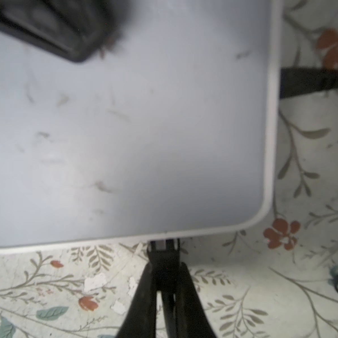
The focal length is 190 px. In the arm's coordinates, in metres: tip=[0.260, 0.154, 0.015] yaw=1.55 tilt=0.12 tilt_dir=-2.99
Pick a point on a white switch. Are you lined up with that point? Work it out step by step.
White switch: pixel (110, 132)
Where the gripper would land: (165, 261)
Gap right in the image ≈ -0.015 m
Gap up in the image ≈ 0.069 m
Image right, in the arm's axes = (cos(yaw), sin(yaw)) = (cos(1.55), sin(1.55)) = (0.021, 1.000)
Image up, in the arm's axes = (-sin(yaw), cos(yaw)) = (-1.000, 0.021)
Move = gap right × image right + gap up × image up = -0.015 × (0.021, 1.000) + 0.069 × (-1.000, 0.021) = (-0.069, -0.014) m
Goal = tip + move = (0.260, 0.154) + (-0.069, -0.014) = (0.191, 0.140) m
Length of the move = √((-0.069)² + (-0.014)²) = 0.070 m
Lined up (within 0.02 m)? 0.070 ≥ 0.02, so no
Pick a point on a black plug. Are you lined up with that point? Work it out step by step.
Black plug: pixel (309, 82)
Where the gripper would land: (165, 261)
Gap right in the image ≈ 0.052 m
Gap up in the image ≈ 0.082 m
Image right, in the arm's axes = (cos(yaw), sin(yaw)) = (cos(1.55), sin(1.55)) = (0.021, 1.000)
Image up, in the arm's axes = (-sin(yaw), cos(yaw)) = (-1.000, 0.021)
Move = gap right × image right + gap up × image up = 0.052 × (0.021, 1.000) + 0.082 × (-1.000, 0.021) = (-0.081, 0.054) m
Goal = tip + move = (0.260, 0.154) + (-0.081, 0.054) = (0.179, 0.208) m
Length of the move = √((-0.081)² + 0.054²) = 0.097 m
Lined up (within 0.02 m)? 0.097 ≥ 0.02, so no
